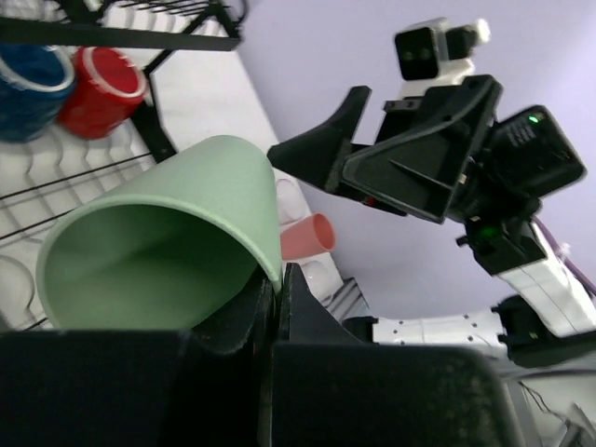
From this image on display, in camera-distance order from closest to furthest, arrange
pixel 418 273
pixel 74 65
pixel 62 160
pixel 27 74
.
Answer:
pixel 27 74 → pixel 74 65 → pixel 62 160 → pixel 418 273

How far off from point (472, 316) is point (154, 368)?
599mm

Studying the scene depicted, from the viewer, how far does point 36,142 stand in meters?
0.426

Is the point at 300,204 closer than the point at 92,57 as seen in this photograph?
No

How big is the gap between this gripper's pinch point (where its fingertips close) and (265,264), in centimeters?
3.5

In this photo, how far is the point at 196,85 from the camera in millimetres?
717

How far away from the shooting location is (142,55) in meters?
0.628

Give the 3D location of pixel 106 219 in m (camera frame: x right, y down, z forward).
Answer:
(-0.075, -0.003, 0.143)

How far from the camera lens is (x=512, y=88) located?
0.693m

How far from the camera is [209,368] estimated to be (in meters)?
0.043

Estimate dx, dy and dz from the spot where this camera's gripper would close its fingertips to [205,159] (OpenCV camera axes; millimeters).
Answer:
(-34, -47, 11)

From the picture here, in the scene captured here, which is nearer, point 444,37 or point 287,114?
point 444,37

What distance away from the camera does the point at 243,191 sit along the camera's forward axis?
0.140 metres

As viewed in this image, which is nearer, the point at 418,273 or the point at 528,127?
the point at 528,127

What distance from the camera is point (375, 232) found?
886 mm

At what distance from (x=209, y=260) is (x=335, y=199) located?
29.23 inches

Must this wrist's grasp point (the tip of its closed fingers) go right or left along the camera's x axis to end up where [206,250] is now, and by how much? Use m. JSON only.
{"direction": "left", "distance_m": 0.041}

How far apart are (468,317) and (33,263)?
576 millimetres

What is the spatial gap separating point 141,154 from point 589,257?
85.0 centimetres

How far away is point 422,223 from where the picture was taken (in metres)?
0.831

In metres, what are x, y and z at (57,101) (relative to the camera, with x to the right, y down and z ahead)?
(-0.240, -0.125, 0.362)

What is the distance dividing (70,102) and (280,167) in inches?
11.66

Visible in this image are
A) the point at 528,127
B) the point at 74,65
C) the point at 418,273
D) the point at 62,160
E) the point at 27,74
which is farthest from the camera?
the point at 418,273

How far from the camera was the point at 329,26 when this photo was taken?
818 mm

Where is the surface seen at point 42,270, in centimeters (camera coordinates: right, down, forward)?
(-8.0, 1.4, 11.4)

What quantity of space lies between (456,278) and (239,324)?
2.771ft

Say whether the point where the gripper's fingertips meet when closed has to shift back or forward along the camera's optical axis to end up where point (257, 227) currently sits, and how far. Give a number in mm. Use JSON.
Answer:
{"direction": "back", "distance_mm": 26}
